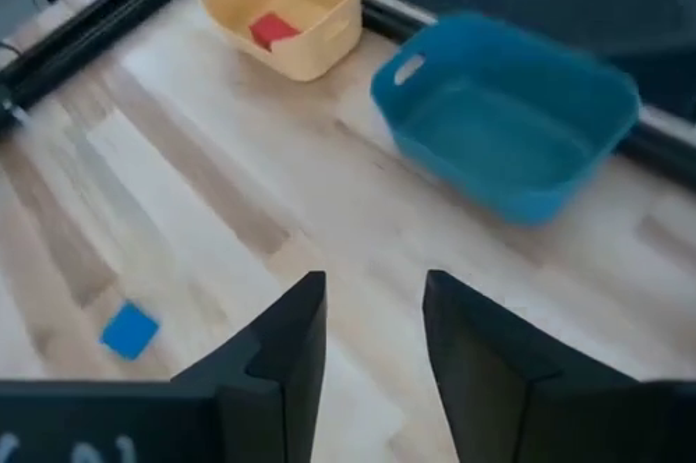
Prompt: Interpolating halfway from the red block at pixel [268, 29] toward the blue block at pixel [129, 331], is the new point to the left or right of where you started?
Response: Left

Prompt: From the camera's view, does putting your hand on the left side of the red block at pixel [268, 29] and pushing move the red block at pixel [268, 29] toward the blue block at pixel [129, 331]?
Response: No

